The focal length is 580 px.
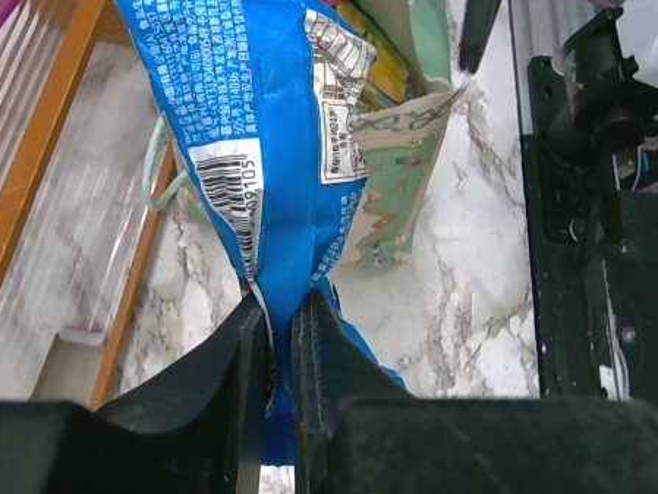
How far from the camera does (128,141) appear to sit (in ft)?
1.75

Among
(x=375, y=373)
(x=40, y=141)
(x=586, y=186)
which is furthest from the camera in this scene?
(x=586, y=186)

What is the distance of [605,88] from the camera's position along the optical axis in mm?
422

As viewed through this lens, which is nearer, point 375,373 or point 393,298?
point 375,373

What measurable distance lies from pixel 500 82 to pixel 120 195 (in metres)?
0.39

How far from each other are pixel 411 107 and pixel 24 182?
0.803ft

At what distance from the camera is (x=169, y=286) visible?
0.49 metres

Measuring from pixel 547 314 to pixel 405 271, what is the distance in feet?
0.42

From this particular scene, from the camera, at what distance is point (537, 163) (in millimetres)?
544

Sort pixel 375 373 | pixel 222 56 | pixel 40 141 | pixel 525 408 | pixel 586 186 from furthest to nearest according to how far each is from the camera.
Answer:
pixel 586 186
pixel 40 141
pixel 222 56
pixel 375 373
pixel 525 408

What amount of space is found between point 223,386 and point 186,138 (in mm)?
56

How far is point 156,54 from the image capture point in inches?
4.47

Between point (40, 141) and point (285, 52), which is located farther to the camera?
point (40, 141)

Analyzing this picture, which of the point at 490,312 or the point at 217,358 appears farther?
the point at 490,312

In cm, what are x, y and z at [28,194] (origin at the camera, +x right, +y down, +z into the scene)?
(-18.7, -3.3, 35.0)

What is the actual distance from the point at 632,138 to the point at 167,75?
1.445ft

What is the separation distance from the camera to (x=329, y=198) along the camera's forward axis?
122 millimetres

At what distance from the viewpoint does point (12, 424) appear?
0.106 feet

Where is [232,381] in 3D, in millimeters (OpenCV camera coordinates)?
(-15, 21, 89)

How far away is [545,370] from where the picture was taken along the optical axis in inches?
19.20

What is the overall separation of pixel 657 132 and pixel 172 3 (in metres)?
0.58

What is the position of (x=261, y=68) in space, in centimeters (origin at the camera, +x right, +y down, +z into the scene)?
(-1.3, -3.5, 11.2)

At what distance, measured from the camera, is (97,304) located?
48.2 centimetres
